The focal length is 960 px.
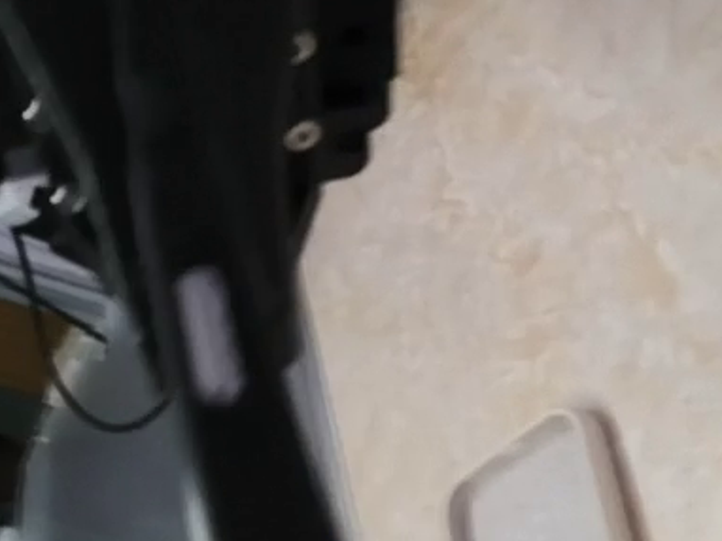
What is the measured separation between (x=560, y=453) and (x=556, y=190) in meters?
0.105

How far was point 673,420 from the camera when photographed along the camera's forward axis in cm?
28.7

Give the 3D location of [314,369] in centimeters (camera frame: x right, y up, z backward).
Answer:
(-2.4, -5.2, -50.3)

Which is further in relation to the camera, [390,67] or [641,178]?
[641,178]

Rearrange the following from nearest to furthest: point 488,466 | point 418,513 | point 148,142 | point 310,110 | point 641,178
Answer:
point 148,142, point 310,110, point 641,178, point 488,466, point 418,513

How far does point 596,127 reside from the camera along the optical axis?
14.20 inches

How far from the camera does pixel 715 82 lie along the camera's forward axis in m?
0.311

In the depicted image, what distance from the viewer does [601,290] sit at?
332 mm

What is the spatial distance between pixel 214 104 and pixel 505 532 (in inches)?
9.27

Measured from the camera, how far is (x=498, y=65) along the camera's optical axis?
43.5 centimetres

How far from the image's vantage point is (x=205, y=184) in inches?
4.96

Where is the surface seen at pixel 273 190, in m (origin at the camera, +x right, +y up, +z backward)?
(-0.014, 0.012, -0.149)

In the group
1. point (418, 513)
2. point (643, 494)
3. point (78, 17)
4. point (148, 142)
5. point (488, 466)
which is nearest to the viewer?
point (148, 142)

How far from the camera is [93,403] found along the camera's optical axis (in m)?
0.829

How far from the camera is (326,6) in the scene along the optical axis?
0.648 ft

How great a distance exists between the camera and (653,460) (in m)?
0.289

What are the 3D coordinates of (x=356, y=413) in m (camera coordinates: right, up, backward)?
(-0.002, -0.067, -0.453)

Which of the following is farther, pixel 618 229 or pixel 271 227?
pixel 618 229

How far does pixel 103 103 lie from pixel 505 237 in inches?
10.16

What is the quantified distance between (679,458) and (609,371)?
4.5 centimetres

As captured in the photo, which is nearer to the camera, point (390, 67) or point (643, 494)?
point (390, 67)
